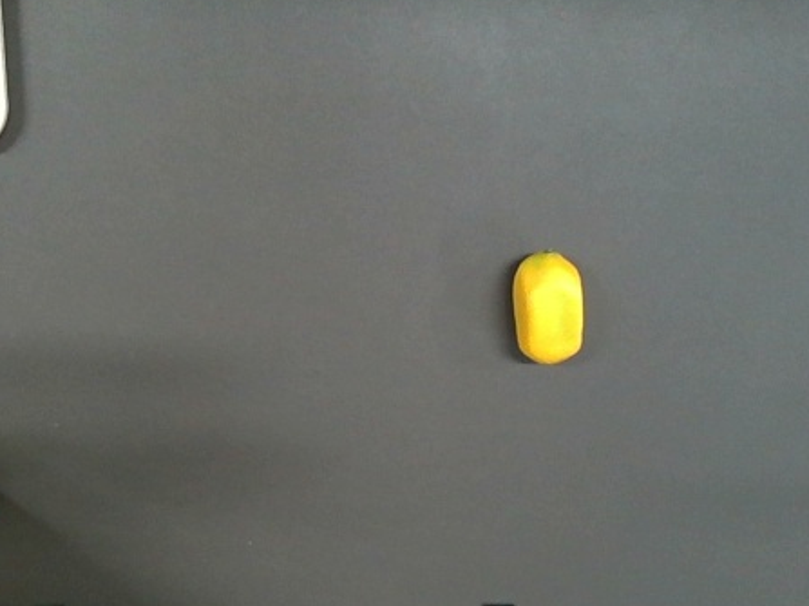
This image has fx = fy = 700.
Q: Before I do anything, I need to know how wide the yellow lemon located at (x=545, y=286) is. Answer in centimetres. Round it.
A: 4 centimetres.
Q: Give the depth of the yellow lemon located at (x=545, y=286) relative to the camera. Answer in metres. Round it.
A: 0.48 metres.
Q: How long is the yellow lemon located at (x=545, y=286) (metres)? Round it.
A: 0.08 metres.
